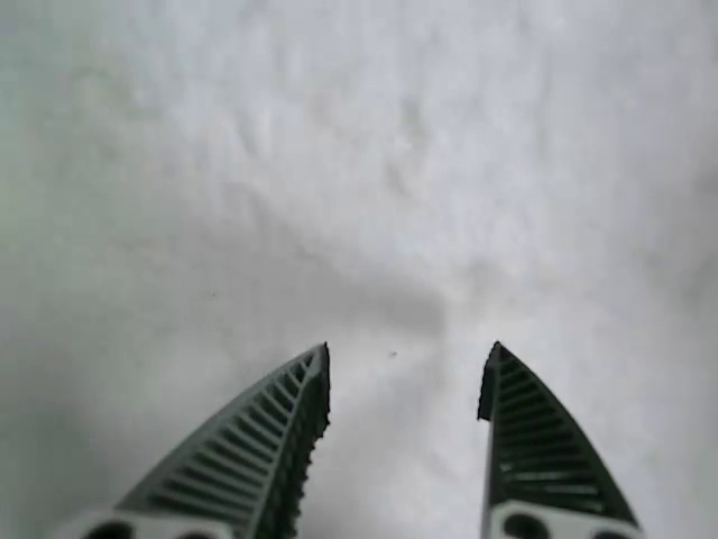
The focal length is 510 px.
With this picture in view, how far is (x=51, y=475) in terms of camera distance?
162mm

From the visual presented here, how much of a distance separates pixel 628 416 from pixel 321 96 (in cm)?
12.0

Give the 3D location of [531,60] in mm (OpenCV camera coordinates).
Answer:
(41, -51, 124)

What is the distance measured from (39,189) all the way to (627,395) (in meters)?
0.172

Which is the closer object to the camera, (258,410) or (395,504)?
(258,410)

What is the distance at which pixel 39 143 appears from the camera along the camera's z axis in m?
0.139

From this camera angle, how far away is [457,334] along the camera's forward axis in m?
0.140

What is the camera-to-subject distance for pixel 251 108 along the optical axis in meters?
0.132

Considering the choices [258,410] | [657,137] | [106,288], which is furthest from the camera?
[106,288]

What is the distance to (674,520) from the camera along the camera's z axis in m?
0.145

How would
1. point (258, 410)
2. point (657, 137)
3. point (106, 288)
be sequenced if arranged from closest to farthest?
point (258, 410) → point (657, 137) → point (106, 288)

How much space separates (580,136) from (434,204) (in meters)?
0.039

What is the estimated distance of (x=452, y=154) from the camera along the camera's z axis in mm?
130

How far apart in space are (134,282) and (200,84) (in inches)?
2.29

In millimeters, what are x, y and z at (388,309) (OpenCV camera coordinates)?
(8, 11, 140)

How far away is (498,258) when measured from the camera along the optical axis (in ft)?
0.442

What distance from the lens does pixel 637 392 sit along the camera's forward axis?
0.138 m

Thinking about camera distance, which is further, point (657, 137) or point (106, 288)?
point (106, 288)

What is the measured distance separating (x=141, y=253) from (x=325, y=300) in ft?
0.176

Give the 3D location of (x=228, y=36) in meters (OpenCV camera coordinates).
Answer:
(-0.034, -0.060, 0.129)

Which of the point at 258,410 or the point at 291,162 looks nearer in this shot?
the point at 258,410

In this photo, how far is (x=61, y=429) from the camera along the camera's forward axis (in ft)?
0.519

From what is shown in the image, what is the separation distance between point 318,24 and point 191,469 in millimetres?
105
